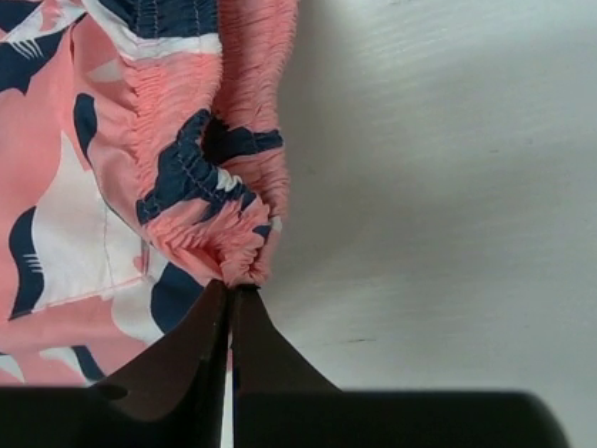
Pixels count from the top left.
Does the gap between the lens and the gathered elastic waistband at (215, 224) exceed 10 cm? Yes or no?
Yes.
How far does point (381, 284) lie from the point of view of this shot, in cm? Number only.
23.7
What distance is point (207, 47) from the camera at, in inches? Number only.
5.7
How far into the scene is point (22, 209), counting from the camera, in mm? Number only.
199
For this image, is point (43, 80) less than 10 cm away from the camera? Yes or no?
No.
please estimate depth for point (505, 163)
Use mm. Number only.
206
